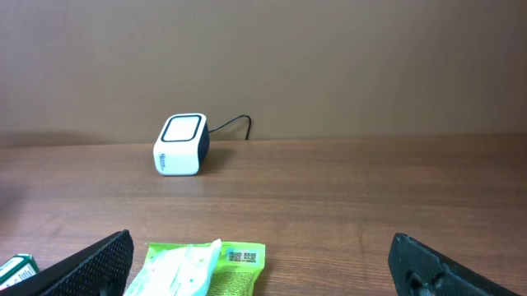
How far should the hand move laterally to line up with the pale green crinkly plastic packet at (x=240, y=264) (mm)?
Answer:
23 millimeters to the left.
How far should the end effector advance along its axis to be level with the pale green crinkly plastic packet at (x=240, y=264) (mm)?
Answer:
144 millimeters.
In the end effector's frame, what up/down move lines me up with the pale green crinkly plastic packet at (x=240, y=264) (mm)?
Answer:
171 millimeters down.
